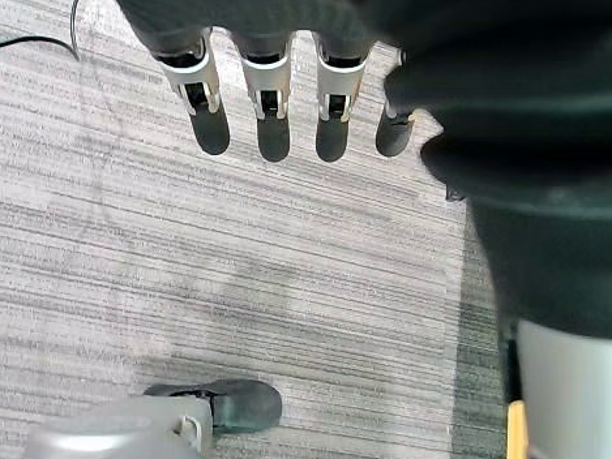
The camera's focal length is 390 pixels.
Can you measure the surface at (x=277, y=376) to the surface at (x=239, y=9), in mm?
around 537 mm
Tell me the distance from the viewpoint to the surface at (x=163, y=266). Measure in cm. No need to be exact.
around 56 cm
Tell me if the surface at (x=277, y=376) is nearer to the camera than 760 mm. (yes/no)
yes
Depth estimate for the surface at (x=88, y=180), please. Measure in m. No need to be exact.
around 0.56 m
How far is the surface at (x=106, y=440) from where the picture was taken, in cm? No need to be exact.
around 17 cm
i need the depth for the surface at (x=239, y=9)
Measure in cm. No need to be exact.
around 8 cm
